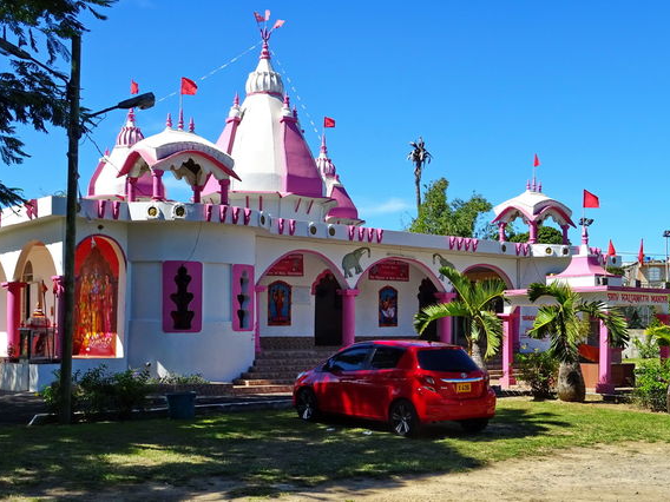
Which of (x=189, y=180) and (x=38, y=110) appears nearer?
(x=38, y=110)

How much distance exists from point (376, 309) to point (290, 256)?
4302 mm

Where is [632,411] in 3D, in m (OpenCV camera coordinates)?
(5.57, 3.01, 15.22)

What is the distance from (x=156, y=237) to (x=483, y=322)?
7.97m

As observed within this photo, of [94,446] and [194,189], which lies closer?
[94,446]

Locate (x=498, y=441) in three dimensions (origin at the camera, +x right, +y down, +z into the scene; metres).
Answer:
(2.27, 2.64, 11.30)

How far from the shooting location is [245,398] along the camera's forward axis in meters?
17.5

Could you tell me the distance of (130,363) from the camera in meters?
19.4

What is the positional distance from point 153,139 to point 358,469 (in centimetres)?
1260

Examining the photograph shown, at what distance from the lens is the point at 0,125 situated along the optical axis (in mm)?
12347

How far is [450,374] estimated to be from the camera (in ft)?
38.2

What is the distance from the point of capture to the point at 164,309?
19378mm

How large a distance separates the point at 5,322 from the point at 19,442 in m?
14.5

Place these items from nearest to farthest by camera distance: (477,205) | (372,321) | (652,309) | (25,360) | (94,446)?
(94,446)
(25,360)
(652,309)
(372,321)
(477,205)

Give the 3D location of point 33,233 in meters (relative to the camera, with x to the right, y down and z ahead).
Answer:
(-7.38, -0.42, 19.96)

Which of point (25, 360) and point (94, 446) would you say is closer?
point (94, 446)

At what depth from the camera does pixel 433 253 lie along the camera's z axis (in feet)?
87.4

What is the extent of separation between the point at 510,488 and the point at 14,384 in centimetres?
1363

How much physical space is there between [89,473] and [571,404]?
424 inches

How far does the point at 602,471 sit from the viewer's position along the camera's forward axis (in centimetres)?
928

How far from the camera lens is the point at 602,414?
14.6 meters

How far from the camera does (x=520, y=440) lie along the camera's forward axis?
451 inches

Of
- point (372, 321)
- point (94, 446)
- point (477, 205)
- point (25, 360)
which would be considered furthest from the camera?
point (477, 205)
